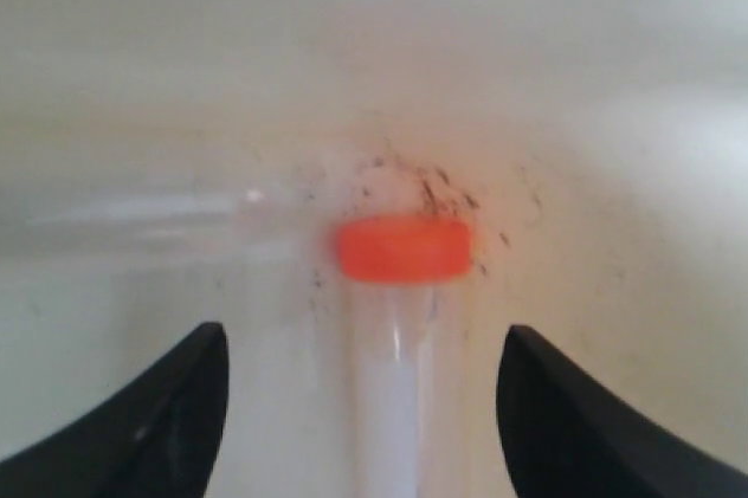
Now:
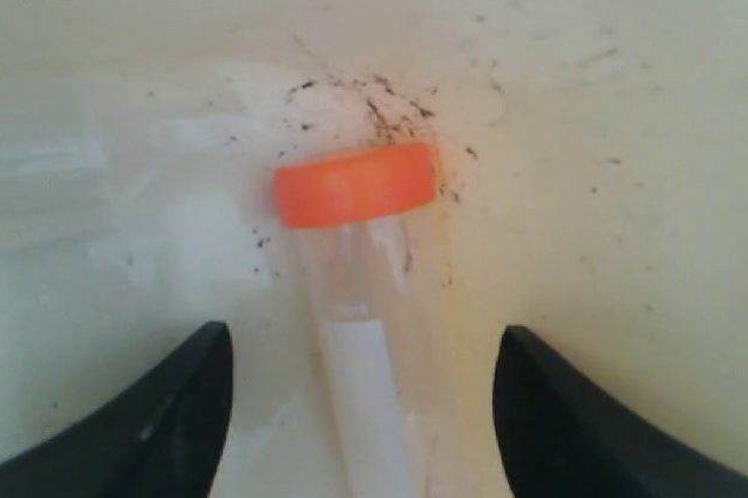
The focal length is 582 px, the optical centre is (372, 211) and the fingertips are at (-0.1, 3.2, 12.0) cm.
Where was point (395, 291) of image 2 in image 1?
[424, 342]
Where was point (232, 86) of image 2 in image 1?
[317, 157]
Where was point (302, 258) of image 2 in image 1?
[351, 303]
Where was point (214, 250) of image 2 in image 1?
[282, 283]
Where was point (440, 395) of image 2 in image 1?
[447, 427]
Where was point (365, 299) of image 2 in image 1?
[398, 346]
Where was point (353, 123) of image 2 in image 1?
[408, 198]
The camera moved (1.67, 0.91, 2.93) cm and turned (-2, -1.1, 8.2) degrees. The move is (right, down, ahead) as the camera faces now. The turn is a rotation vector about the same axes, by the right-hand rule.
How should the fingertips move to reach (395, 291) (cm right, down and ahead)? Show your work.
Match in image 1: (424, 342)
Lens distortion: small
With the camera's turn undone = (424, 342) rotated by (2, 1.1, -8.2) degrees = (451, 312)
Shift in x = 451 - 395 = 56 px
Pixels from centre = 451 - 372 = 79 px
Depth = (focal length · move right - pixels from centre · move ahead) / shift = (582 · 1.67 - 79 · 2.93) / 56 = (971.94 - 231.47) / 56 = 740.47 / 56 = 13.2 cm
Right of the camera = (x - centre x) · depth / focal length = (395 - 372) · 13.2 / 582 = 0.5 cm
Down from the camera = (y - centre y) · depth / focal length = (291 - 211) · 13.2 / 582 = 1.8 cm
Offset = (right, down, depth) - fingertips = (0.5, 1.8, 13.2) - (-0.1, 3.2, 12.0) = (0.6, -1.4, 1.2) cm
Between the fingers? no
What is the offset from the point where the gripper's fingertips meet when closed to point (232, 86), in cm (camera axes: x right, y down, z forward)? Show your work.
Match in image 1: (317, 157)
Lens distortion: small
With the camera's turn undone = (317, 157) rotated by (2, 1.1, -8.2) degrees = (319, 144)
Shift in x = 319 - 232 = 87 px
Pixels from centre = 319 - 372 = -53 px
Depth = (focal length · move right - pixels from centre · move ahead) / shift = (582 · 1.67 - (-53) · 2.93) / 87 = (971.94 - (-155.29)) / 87 = 1127.23 / 87 = 13.0 cm
Right of the camera = (x - centre x) · depth / focal length = (232 - 372) · 13.0 / 582 = -3.1 cm
Down from the camera = (y - centre y) · depth / focal length = (86 - 211) · 13.0 / 582 = -2.8 cm
Offset = (right, down, depth) - fingertips = (-3.1, -2.8, 13.0) - (-0.1, 3.2, 12.0) = (-3.0, -6.0, 1.0) cm
Between the fingers? no
